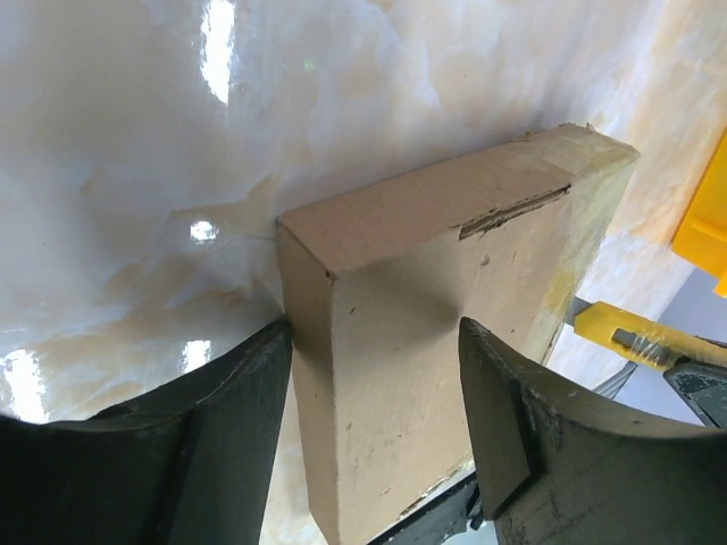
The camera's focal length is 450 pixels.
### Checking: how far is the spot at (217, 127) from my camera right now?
Estimated at 10.0 centimetres.

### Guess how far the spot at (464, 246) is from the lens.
12.8 centimetres or so.

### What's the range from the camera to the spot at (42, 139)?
Its depth is about 8.2 centimetres.

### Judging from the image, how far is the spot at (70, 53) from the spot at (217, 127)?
Somewhere around 3.0 centimetres.

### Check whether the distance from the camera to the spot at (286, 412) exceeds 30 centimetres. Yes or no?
no

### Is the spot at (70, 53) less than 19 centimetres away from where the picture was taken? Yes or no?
yes

